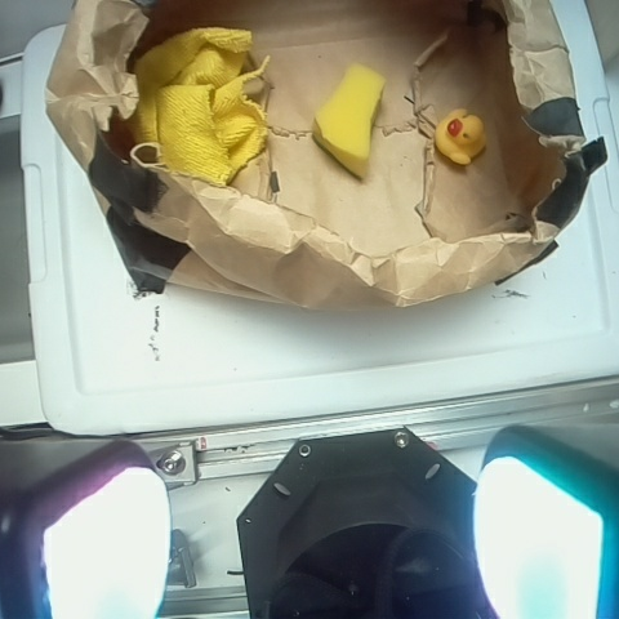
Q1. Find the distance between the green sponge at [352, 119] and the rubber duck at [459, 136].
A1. About 6.7 cm

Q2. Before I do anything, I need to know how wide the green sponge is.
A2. About 3.6 cm

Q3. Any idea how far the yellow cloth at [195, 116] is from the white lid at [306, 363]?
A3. About 16.4 cm

